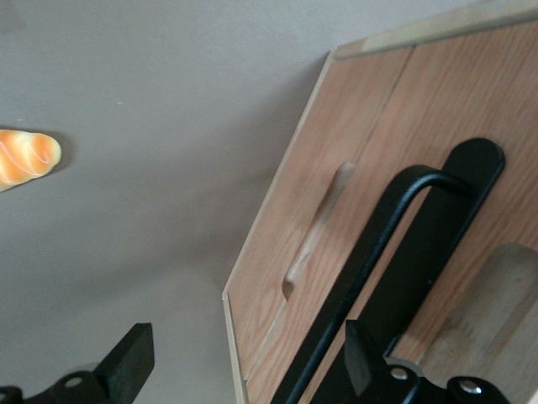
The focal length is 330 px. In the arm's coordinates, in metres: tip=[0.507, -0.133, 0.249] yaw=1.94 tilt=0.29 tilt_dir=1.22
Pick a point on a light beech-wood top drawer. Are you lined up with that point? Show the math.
Light beech-wood top drawer: at (396, 194)
Spot straight below the gripper: (214, 182)
Gap right in the picture ≈ 0.051 m
Gap up in the picture ≈ 0.069 m, after correcting for the viewing angle (in raw pixels, the point is below the landing spot)
Picture right, in the arm's axes = (cos(yaw), sin(yaw)) = (cos(1.94), sin(1.94)) = (-0.361, 0.933)
Picture up, in the arm's axes = (-sin(yaw), cos(yaw)) = (-0.933, -0.361)
Move = gap right · picture right + gap up · picture up = 0.051 · (-0.361, 0.933) + 0.069 · (-0.933, -0.361) = (-0.083, 0.023) m
New position = tip + move = (0.507, -0.133) + (-0.083, 0.023) = (0.424, -0.110) m
Length of the move = √((-0.083)² + 0.023²) = 0.086 m
Lined up (within 0.02 m)? 0.086 ≥ 0.02, so no
